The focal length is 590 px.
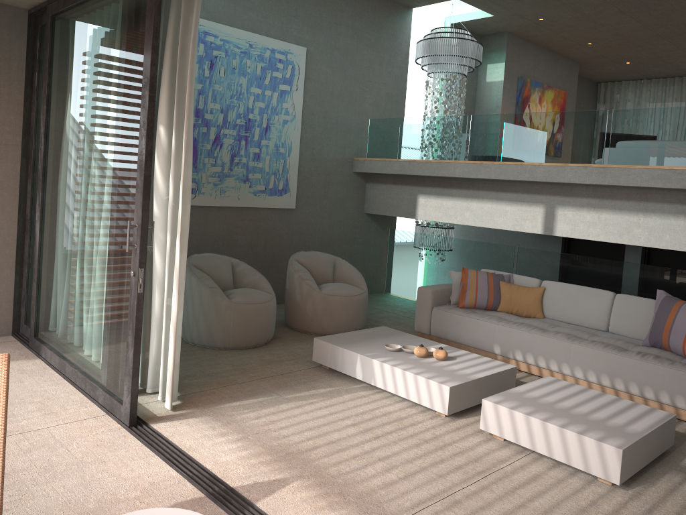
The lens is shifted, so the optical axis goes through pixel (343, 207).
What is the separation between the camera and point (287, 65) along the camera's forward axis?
734 centimetres

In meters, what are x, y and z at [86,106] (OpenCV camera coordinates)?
(-1.87, -0.74, 4.33)

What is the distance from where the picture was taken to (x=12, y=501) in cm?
281

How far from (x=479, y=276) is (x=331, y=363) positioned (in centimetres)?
206

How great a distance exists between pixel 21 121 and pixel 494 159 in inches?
194

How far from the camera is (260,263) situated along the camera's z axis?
7.33 m

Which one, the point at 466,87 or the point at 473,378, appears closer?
the point at 473,378

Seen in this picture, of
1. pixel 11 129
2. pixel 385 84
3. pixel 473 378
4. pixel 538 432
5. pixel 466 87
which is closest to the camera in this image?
pixel 538 432

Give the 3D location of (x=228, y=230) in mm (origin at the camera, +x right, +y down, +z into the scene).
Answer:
(-1347, 266, 6979)

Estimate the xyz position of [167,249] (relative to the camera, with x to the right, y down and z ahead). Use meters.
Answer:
(-1.19, 0.28, 4.02)

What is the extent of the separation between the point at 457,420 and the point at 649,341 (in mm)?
2068

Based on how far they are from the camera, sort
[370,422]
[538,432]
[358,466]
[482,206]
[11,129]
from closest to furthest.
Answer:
[358,466] → [538,432] → [370,422] → [11,129] → [482,206]

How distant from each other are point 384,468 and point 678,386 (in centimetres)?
252

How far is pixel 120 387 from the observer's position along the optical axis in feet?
12.4

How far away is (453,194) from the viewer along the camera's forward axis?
7422 millimetres

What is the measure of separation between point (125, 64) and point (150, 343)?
6.34 ft

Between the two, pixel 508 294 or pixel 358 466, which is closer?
pixel 358 466

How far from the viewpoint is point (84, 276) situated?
4.27 m

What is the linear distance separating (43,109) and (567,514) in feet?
15.7

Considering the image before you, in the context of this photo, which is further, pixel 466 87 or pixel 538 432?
pixel 466 87

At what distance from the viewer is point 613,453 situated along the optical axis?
3.29 meters

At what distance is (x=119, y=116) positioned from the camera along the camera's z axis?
12.8ft

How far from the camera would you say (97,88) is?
13.7 ft
